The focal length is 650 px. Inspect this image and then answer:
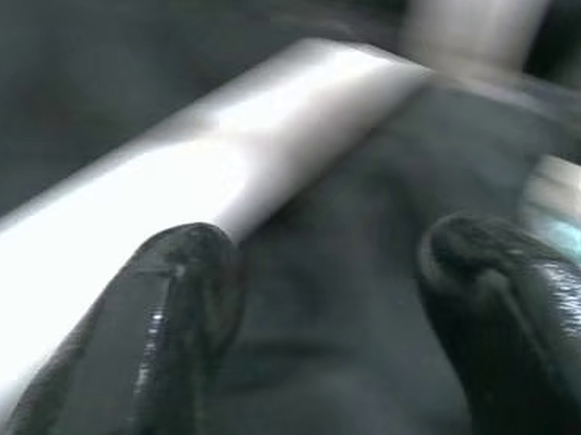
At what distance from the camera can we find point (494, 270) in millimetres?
76

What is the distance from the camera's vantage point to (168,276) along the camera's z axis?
75mm

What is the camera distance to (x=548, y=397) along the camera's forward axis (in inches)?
2.48

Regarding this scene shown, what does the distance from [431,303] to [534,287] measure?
0.92 inches

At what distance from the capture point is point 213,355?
7.8cm

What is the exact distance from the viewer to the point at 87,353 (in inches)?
2.54

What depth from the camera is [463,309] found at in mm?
81

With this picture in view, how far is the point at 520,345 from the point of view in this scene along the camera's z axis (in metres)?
0.068

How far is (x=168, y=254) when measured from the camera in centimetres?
8.2

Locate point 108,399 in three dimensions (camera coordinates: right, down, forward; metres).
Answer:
(-0.017, 0.017, 0.059)

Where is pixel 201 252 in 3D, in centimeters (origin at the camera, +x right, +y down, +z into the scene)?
(-1.2, 0.5, 8.4)

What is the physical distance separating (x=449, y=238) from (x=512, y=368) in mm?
24

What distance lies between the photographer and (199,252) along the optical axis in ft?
0.274

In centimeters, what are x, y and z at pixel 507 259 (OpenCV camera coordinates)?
(2.5, 0.5, 7.6)
